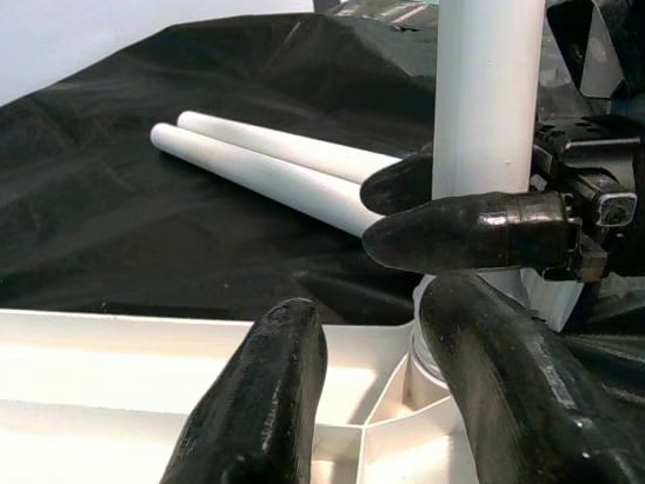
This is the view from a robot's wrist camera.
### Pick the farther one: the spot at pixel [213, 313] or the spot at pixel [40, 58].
spot at pixel [40, 58]

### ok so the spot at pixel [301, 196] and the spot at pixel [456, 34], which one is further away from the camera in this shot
spot at pixel [301, 196]

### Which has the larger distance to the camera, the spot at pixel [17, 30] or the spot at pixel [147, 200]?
spot at pixel [17, 30]

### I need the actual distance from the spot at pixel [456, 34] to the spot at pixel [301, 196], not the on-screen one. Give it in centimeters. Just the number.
18.4

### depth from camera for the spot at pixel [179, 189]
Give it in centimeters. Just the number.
36.1

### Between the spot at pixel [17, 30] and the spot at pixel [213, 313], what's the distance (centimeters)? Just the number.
39.8

